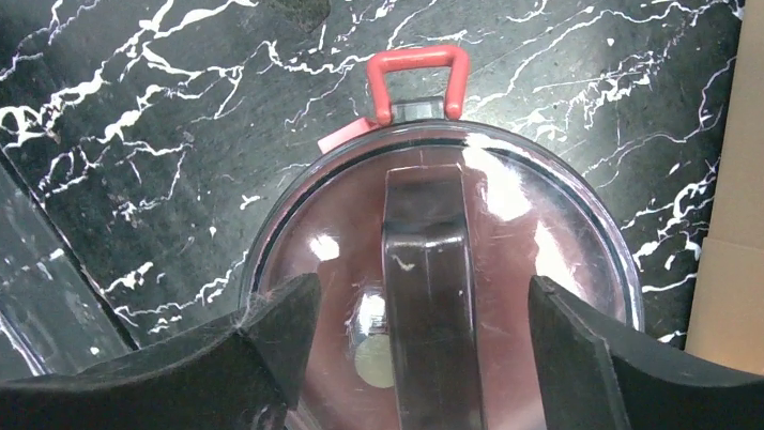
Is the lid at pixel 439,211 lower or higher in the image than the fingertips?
higher
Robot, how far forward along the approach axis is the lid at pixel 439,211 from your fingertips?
around 0.3 inches
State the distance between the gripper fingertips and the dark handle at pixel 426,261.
around 1.0 inches
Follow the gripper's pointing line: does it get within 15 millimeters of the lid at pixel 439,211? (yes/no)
no
